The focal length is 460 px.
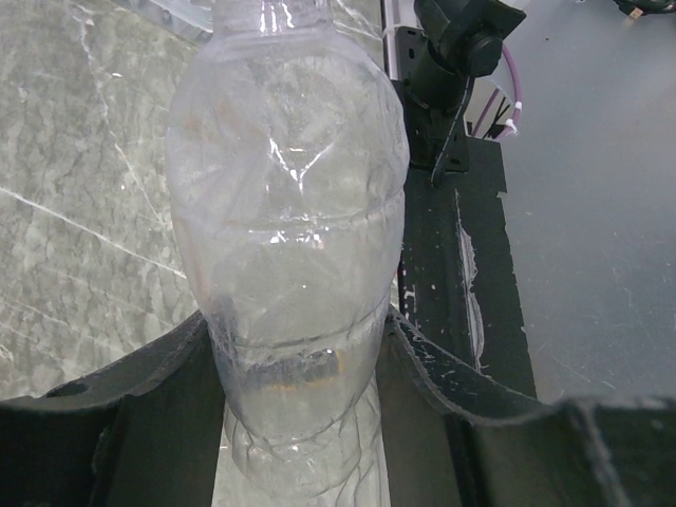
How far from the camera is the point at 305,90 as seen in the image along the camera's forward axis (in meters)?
0.10

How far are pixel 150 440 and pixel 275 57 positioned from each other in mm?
79

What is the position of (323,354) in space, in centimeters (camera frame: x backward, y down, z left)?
(-11.4, 2.5, 0.4)

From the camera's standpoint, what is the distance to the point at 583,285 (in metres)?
0.46

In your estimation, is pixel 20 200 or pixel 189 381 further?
pixel 20 200

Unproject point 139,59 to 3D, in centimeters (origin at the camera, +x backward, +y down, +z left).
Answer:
(-45.6, -19.7, 20.2)

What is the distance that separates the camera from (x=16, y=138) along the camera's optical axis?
1.286ft

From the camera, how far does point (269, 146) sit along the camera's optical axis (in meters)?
0.10

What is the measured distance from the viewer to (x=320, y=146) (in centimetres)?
9.7

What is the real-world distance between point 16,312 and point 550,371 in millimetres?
449

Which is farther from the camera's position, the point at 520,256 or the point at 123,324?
the point at 520,256

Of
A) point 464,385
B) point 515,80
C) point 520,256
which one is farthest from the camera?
point 515,80

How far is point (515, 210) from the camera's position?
482 mm

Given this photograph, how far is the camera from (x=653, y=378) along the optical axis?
0.44 m

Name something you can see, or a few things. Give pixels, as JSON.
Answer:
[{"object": "small clear bottle", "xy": [286, 211]}]

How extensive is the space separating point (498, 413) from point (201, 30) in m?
0.49

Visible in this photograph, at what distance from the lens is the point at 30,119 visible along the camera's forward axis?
40.2 centimetres

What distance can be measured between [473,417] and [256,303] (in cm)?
5.8
